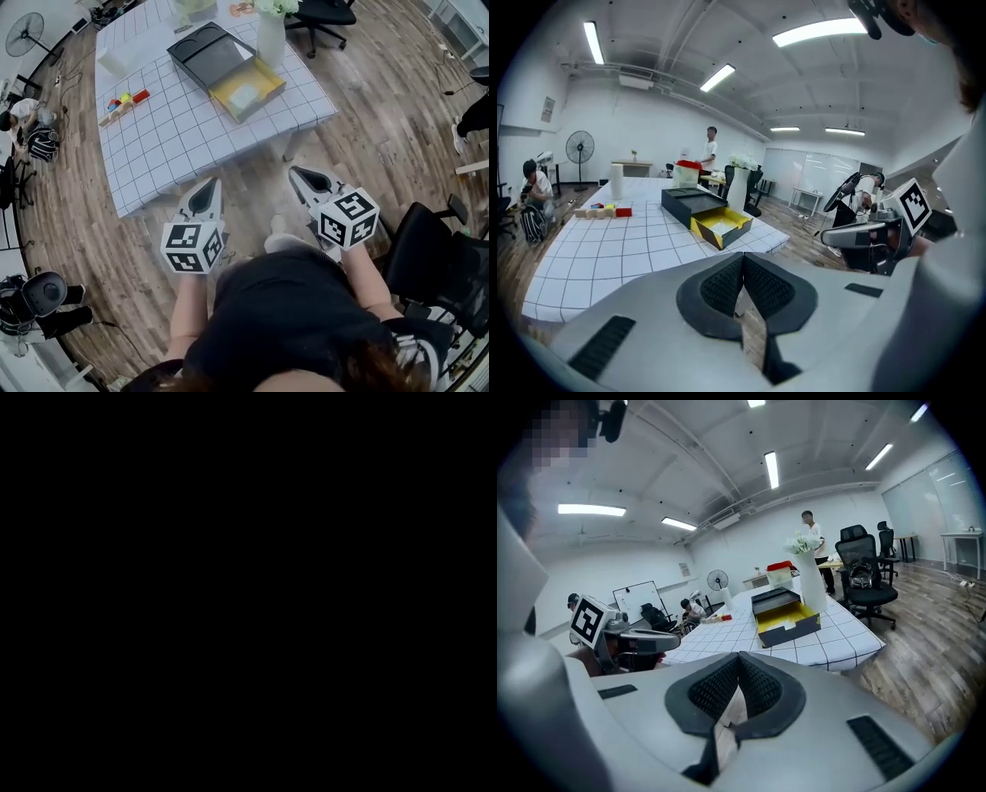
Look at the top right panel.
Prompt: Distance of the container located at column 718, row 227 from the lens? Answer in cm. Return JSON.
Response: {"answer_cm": 41.9}

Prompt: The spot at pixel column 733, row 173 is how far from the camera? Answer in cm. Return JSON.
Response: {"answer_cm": 185.6}

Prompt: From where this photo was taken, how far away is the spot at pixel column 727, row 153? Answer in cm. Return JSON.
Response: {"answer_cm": 459.8}

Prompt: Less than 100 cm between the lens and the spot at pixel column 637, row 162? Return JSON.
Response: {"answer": false}

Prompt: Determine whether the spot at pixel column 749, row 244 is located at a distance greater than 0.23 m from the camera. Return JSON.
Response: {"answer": true}

